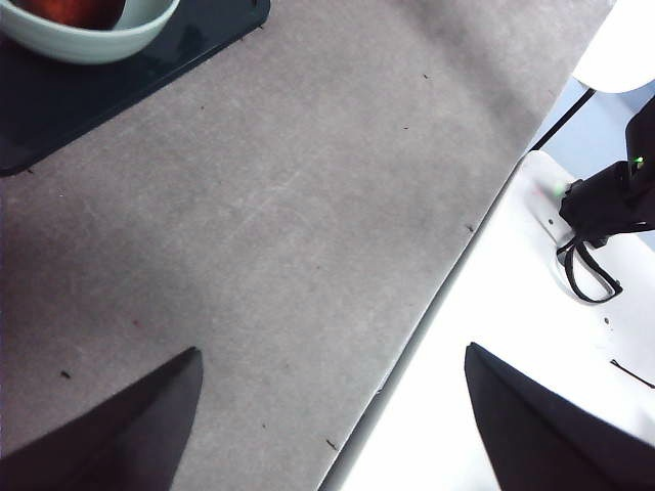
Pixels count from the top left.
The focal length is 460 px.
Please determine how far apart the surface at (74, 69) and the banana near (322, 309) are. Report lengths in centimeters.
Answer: not in the image
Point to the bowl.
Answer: (83, 42)
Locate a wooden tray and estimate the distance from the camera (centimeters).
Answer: no wooden tray in this image
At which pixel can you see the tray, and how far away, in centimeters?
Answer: (61, 102), 29.4 cm
